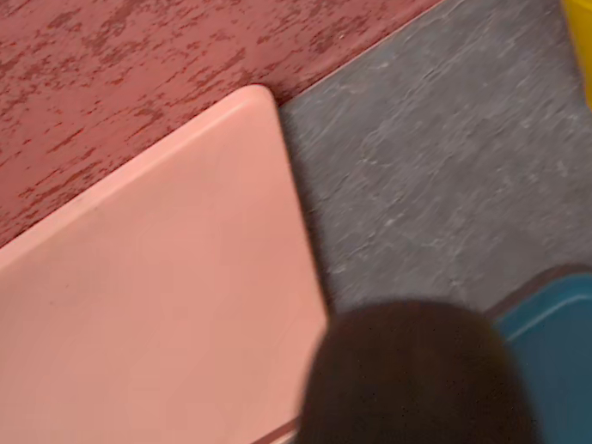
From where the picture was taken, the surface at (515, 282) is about 0.299 m away.
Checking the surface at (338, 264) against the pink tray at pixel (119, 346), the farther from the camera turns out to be the pink tray at pixel (119, 346).
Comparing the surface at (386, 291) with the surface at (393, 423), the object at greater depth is the surface at (386, 291).
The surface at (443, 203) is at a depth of 0.345 m.
